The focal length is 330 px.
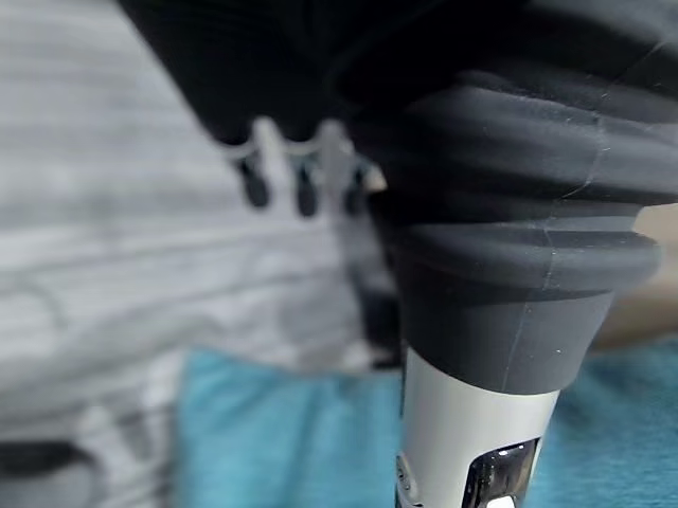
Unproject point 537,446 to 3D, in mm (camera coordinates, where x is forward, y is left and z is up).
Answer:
(108, -62, -56)

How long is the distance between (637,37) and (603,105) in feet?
0.04

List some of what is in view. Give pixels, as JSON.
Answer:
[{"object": "cushion", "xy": [287, 434]}]

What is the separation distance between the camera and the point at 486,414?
85mm

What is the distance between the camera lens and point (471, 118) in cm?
5.9

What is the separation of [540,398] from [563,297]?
0.03 metres

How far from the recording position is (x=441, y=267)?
0.237ft

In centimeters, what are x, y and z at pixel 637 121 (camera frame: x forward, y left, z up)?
(6.1, -5.4, 2.8)

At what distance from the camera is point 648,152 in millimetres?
62

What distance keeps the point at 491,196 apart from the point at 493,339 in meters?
0.03

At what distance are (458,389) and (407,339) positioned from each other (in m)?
0.02

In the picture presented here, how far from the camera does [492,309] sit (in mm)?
74

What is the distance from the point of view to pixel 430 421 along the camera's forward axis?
9.3 centimetres

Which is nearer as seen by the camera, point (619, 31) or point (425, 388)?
point (619, 31)

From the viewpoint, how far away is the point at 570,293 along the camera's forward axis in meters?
0.07

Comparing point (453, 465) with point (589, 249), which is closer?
point (589, 249)

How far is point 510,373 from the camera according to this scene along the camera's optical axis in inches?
3.15

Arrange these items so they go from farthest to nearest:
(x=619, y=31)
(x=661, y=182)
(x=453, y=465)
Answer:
(x=453, y=465) → (x=661, y=182) → (x=619, y=31)
